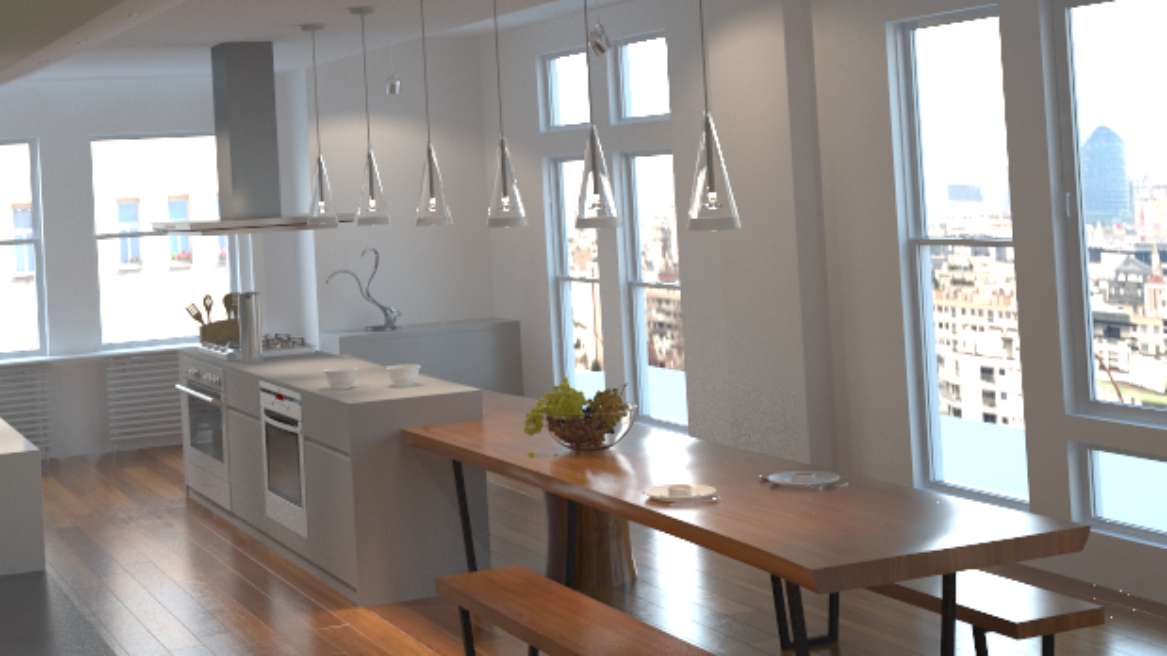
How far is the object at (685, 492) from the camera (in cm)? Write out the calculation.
Edge pixels: (646, 493), (716, 493)
Physical span ≈ 21.9 cm
Apparent span = 716 - 646 = 70 px
Focal length ≈ 1670 px
Distance from the camera = focal length × physical span / apparent span = 1670 × 21.9 / 70 = 522.5 cm
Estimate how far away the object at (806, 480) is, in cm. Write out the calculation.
Edge pixels: (764, 477), (841, 481)
Physical span ≈ 24.3 cm
Apparent span = √((841 - 764)² + (481 - 477)²) = 77 px
Distance from the camera = focal length × physical span / apparent span = 1670 × 24.3 / 77 = 527.0 cm
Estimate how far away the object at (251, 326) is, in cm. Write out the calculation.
Edge pixels: (247, 291), (251, 362)
Physical span ≈ 36.8 cm
Apparent span = √((251 - 247)² + (362 - 291)²) = 71 px
Distance from the camera = focal length × physical span / apparent span = 1670 × 36.8 / 71 = 865.6 cm
